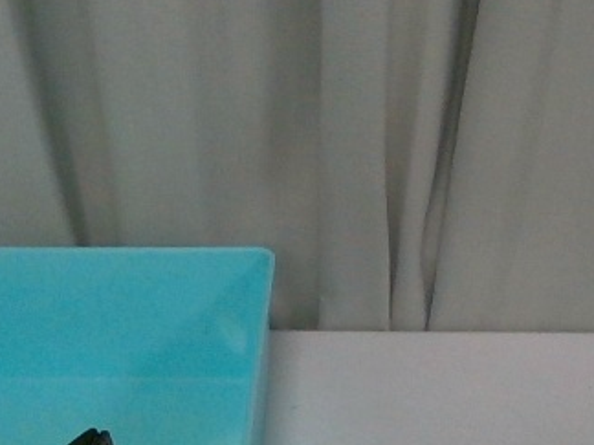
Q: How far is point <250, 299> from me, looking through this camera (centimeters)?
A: 47.3
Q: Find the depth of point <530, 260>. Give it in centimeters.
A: 51.5
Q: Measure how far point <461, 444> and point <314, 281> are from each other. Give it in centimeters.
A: 16.4
